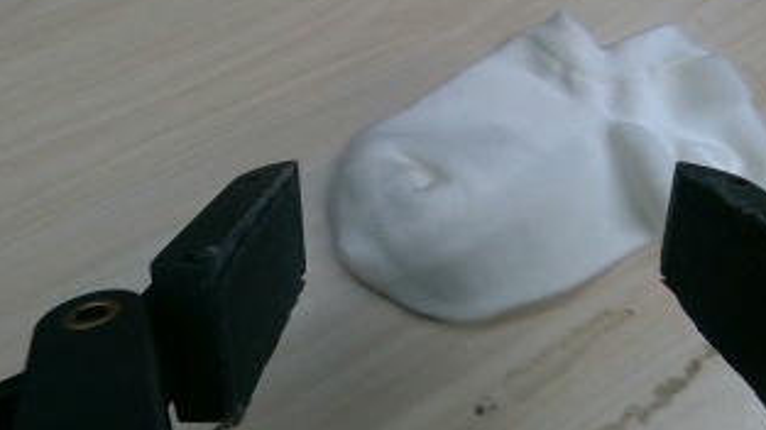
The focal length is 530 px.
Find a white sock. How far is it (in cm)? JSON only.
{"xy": [500, 189], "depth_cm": 15.4}
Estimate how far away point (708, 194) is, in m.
0.09
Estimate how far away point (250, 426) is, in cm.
14.3
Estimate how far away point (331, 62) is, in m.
0.19
